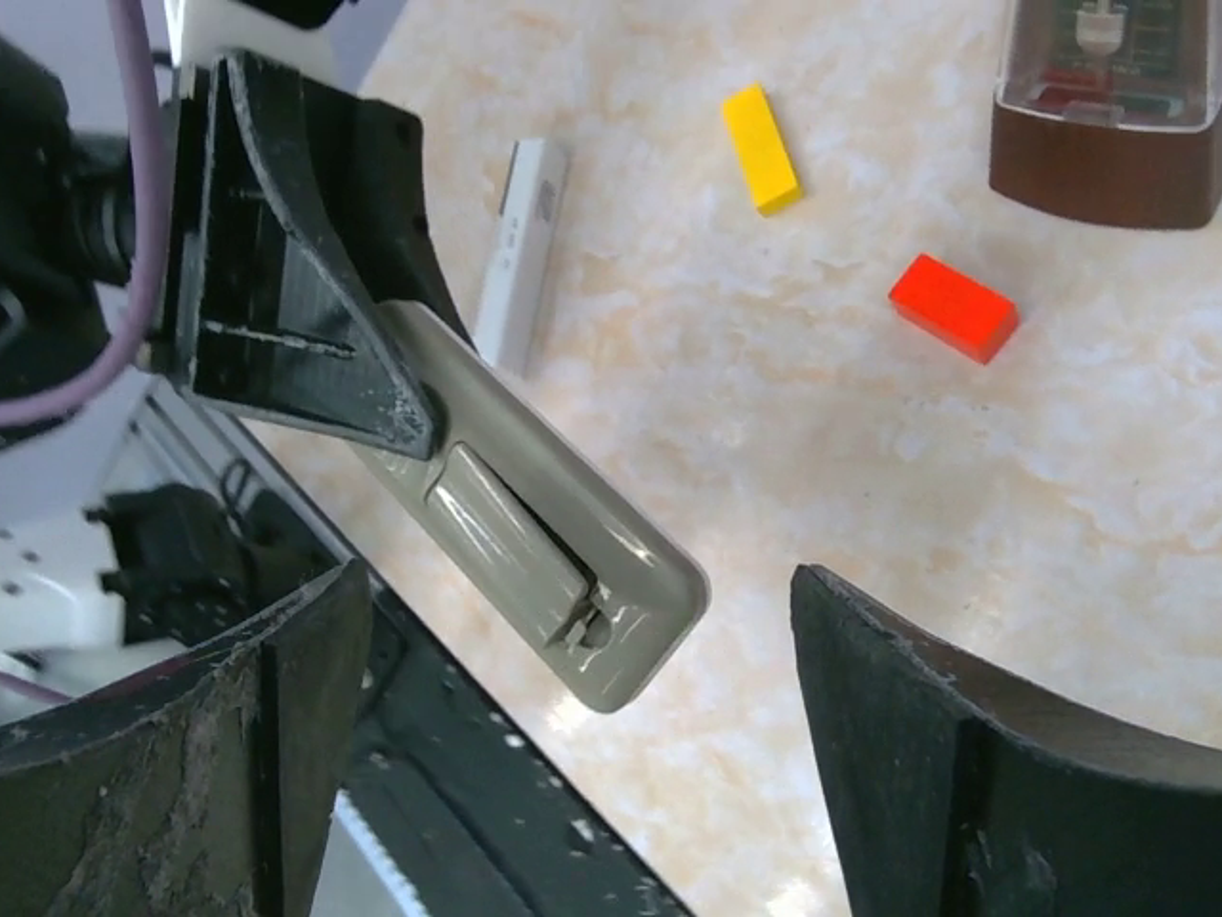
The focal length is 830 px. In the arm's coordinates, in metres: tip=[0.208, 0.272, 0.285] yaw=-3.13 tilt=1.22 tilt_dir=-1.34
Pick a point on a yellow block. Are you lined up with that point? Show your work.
Yellow block: at (751, 123)
Going straight down, the gripper lands at: (902, 657)
Gap right in the image ~ -0.047 m
Gap up in the image ~ 0.290 m
Image right, in the arm's axes = (cos(yaw), sin(yaw)) = (cos(-3.13), sin(-3.13)) = (-1.000, -0.012)
Image up, in the arm's axes = (-sin(yaw), cos(yaw)) = (0.012, -1.000)
Move = gap right * image right + gap up * image up = -0.047 * (-1.000, -0.012) + 0.290 * (0.012, -1.000) = (0.050, -0.289) m
New position = tip + move = (0.208, 0.272) + (0.050, -0.289) = (0.258, -0.017) m
Length of the move = sqrt(0.050**2 + (-0.289)**2) = 0.293 m
Lined up (within 0.02 m)? 0.293 >= 0.02, so no
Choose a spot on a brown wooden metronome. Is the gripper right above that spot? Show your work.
Brown wooden metronome: at (1138, 77)
Going straight down, the gripper lands at: (902, 657)
Gap right in the image ~ 0.122 m
Gap up in the image ~ 0.195 m
Image right, in the arm's axes = (cos(yaw), sin(yaw)) = (cos(-3.13), sin(-3.13)) = (-1.000, -0.012)
Image up, in the arm's axes = (-sin(yaw), cos(yaw)) = (0.012, -1.000)
Move = gap right * image right + gap up * image up = 0.122 * (-1.000, -0.012) + 0.195 * (0.012, -1.000) = (-0.120, -0.196) m
New position = tip + move = (0.208, 0.272) + (-0.120, -0.196) = (0.088, 0.076) m
Length of the move = sqrt((-0.120)**2 + (-0.196)**2) = 0.230 m
Lined up (within 0.02 m)? 0.230 >= 0.02, so no
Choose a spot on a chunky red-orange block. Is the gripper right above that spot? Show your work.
Chunky red-orange block: at (953, 306)
Going straight down, the gripper lands at: (902, 657)
Gap right in the image ~ 0.044 m
Gap up in the image ~ 0.151 m
Image right, in the arm's axes = (cos(yaw), sin(yaw)) = (cos(-3.13), sin(-3.13)) = (-1.000, -0.012)
Image up, in the arm's axes = (-sin(yaw), cos(yaw)) = (0.012, -1.000)
Move = gap right * image right + gap up * image up = 0.044 * (-1.000, -0.012) + 0.151 * (0.012, -1.000) = (-0.042, -0.152) m
New position = tip + move = (0.208, 0.272) + (-0.042, -0.152) = (0.166, 0.120) m
Length of the move = sqrt((-0.042)**2 + (-0.152)**2) = 0.158 m
Lined up (within 0.02 m)? 0.158 >= 0.02, so no
